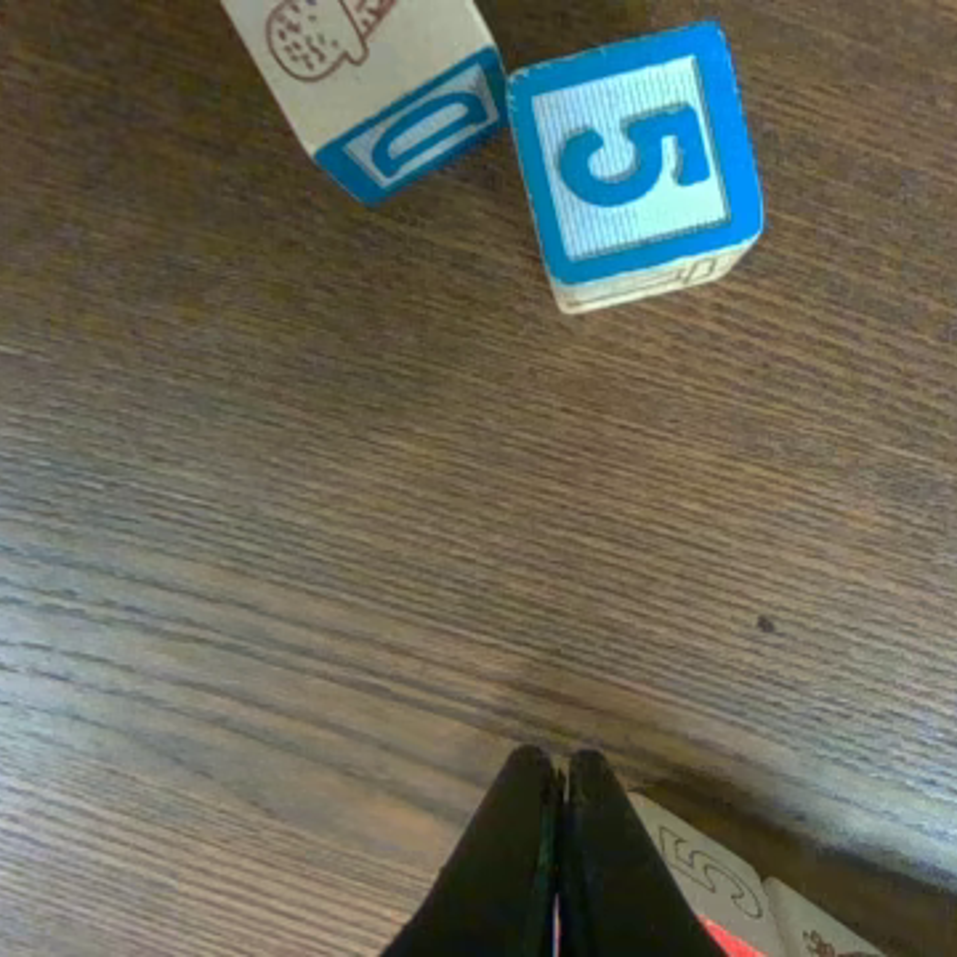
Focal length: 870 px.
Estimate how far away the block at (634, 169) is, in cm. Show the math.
Actual size ~ 3.1 cm
Edge pixels: (530, 195), (750, 141)
Size in the image = sqrt((750 - 530)**2 + (195 - 141)**2) = 227 px
Distance = focal length * actual size / size in the image = 870 * 3.1 / 227 = 11.9 cm
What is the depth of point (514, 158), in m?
0.15
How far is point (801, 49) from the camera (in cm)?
14.5
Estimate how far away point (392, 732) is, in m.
0.16
